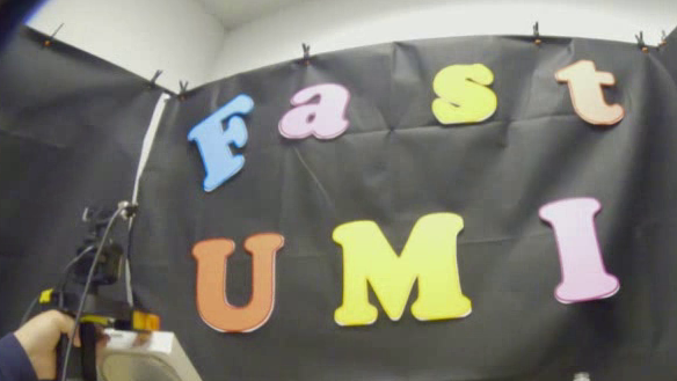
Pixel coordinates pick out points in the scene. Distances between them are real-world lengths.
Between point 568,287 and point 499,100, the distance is 26.0 in.
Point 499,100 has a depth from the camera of 40.8 in.
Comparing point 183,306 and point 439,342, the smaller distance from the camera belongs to point 439,342.
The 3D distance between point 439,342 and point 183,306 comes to 30.3 in.
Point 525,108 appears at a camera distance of 39.3 in.
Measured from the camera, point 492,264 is 33.5 in away.
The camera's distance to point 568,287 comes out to 29.2 in.
